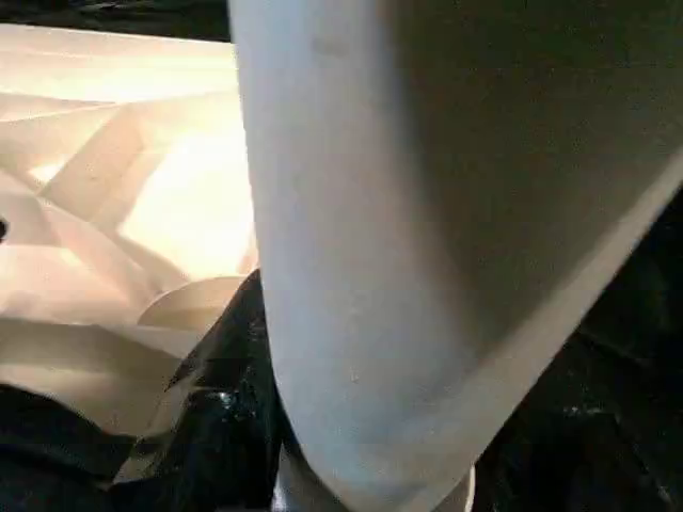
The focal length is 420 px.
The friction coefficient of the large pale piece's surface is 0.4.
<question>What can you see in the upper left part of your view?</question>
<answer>It is a brightly lit jumble of cream-coloured surfaces with flat and curved edges.</answer>
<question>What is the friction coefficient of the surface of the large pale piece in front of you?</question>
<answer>0.4</answer>
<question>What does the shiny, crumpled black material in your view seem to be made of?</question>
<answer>Thin plastic</answer>
<question>Which is closest to the camera between pixel (584, 454) and pixel (407, 76)?</question>
<answer>pixel (407, 76)</answer>
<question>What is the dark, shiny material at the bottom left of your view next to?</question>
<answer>It is next to the lower end of the big, smooth, pale piece.</answer>
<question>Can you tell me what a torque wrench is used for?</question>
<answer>A torque wrench is used to tighten a bolt or nut to a set amount of torque.</answer>
